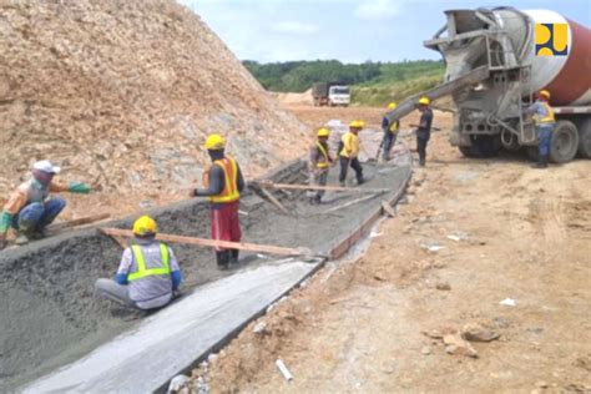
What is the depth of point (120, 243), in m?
7.180
